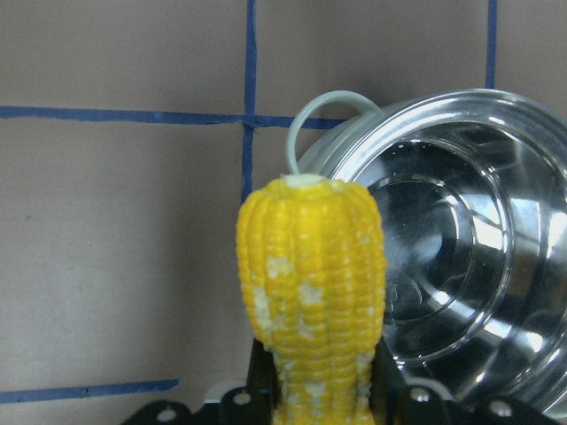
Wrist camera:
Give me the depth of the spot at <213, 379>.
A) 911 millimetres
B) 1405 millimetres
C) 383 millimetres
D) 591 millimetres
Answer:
C
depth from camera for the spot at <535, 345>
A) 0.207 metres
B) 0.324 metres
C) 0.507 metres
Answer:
B
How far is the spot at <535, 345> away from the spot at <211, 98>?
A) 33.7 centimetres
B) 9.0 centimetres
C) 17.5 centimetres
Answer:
A
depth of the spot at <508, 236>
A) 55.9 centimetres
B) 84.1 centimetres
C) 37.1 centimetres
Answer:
C
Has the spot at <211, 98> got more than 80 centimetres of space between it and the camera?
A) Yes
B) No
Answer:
B
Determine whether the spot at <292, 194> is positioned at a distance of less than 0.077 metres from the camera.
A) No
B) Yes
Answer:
A
